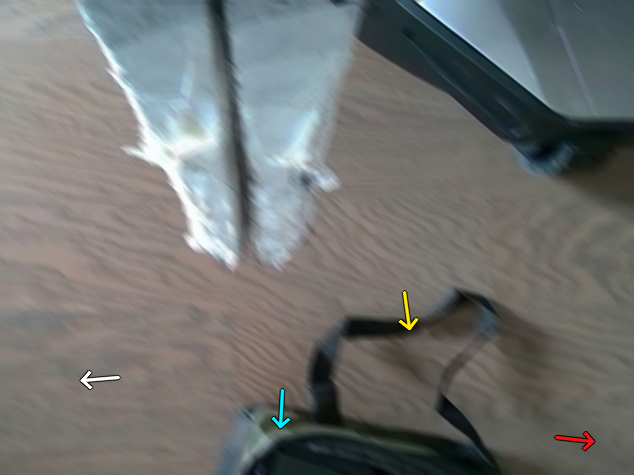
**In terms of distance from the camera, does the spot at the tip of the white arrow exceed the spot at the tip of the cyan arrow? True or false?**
True.

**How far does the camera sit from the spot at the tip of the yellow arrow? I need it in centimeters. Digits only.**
59.3

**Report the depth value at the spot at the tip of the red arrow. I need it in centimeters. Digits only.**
62.2

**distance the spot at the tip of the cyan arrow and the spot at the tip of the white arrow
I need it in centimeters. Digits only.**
24.5

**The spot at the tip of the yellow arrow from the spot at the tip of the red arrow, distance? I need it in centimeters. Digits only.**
25.6

